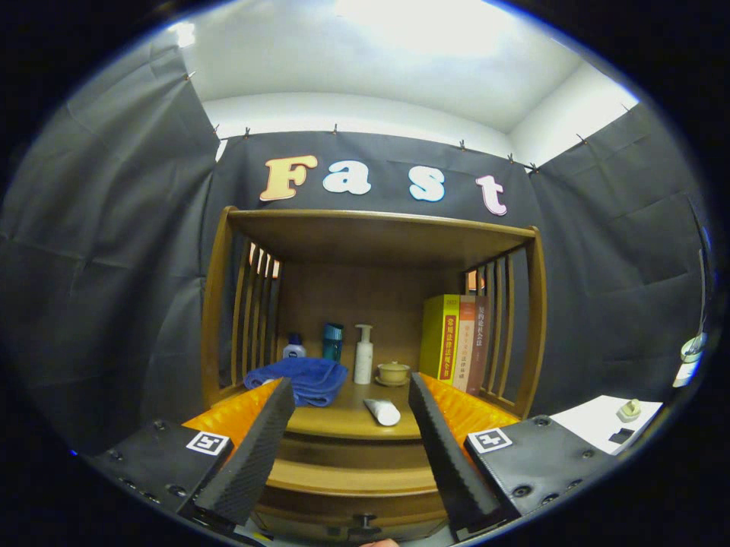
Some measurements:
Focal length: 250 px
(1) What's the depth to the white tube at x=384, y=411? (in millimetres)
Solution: about 379 mm
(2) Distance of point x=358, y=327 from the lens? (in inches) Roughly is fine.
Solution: about 27 in
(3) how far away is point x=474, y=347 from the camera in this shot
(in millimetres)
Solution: about 543 mm
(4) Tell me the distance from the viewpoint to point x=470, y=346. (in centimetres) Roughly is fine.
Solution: about 54 cm
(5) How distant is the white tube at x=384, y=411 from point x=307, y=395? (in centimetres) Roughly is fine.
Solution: about 16 cm
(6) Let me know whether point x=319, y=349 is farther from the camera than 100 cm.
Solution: nope
